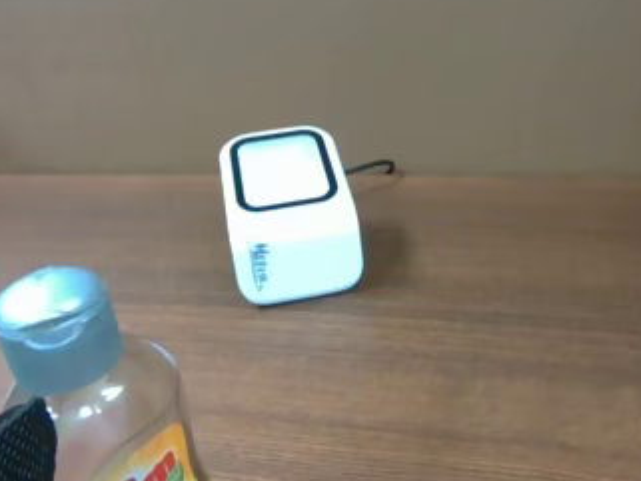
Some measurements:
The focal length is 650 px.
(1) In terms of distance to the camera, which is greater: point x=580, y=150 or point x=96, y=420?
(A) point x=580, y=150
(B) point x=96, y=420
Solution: (A)
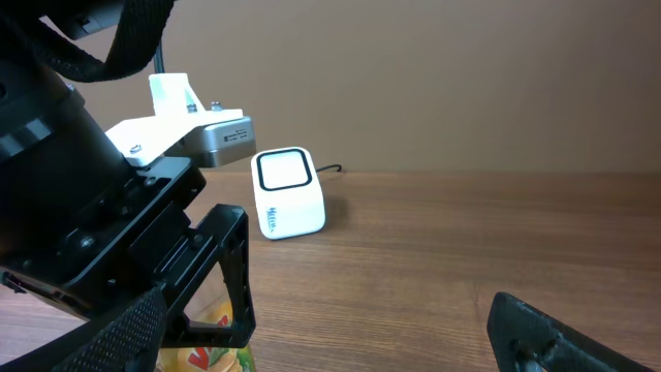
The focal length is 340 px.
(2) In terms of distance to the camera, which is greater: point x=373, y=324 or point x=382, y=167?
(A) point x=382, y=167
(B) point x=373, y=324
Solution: (A)
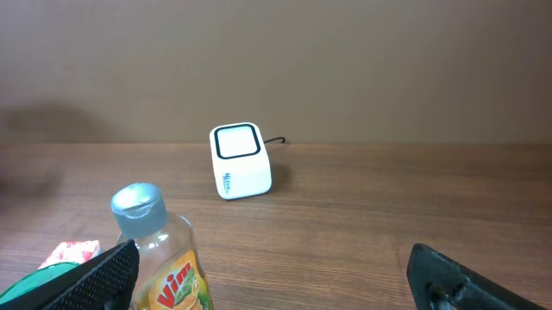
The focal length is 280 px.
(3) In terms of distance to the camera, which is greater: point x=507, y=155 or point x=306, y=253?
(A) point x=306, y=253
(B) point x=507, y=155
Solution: (B)
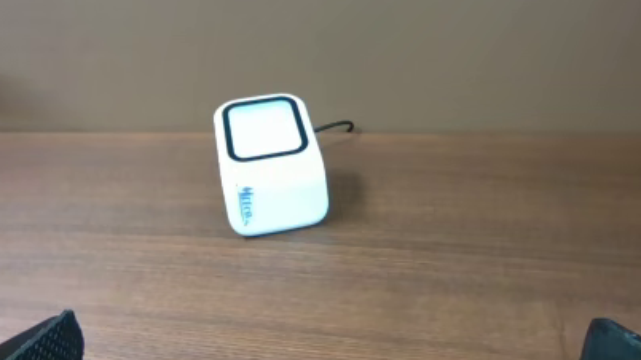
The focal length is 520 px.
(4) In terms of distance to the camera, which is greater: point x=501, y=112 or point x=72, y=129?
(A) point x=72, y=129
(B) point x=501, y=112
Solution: (A)
